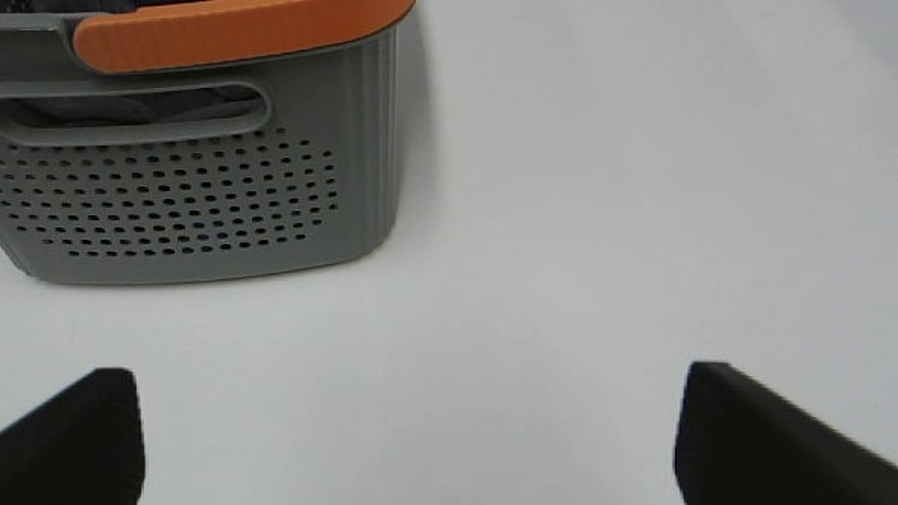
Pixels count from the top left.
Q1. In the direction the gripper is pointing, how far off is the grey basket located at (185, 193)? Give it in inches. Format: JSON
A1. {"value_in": 10.2}

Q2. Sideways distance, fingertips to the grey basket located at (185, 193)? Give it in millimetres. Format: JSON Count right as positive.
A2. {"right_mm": -109}

